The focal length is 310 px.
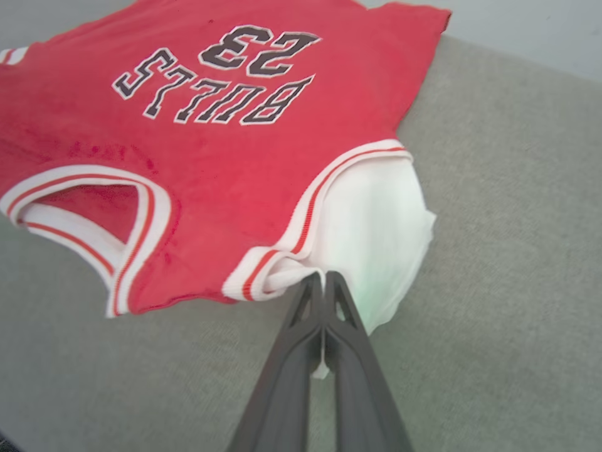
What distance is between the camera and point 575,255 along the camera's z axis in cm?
20.8

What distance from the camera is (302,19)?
313mm

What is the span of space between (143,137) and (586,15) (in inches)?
21.66

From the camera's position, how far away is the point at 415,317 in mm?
200

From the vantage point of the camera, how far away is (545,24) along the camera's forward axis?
0.401 m

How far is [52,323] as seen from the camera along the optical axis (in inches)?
9.09

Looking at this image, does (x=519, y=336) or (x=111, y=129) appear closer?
(x=519, y=336)

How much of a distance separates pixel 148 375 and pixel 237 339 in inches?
2.50

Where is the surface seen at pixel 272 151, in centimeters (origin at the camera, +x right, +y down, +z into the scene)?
(-2.0, -5.2, 22.1)

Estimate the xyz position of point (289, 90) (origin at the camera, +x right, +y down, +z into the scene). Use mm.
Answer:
(-9, -111, 256)

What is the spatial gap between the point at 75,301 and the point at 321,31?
31.0 cm

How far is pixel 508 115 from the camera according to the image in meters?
0.262

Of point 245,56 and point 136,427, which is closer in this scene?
point 136,427

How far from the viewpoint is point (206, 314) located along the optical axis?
8.49 inches

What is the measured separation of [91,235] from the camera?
0.659 feet

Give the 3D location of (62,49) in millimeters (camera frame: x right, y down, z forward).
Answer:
(-223, -165, 295)

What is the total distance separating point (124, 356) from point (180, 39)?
0.929 ft

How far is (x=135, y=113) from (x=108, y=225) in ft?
0.329

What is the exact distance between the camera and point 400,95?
0.856 feet

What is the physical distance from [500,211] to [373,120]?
116mm
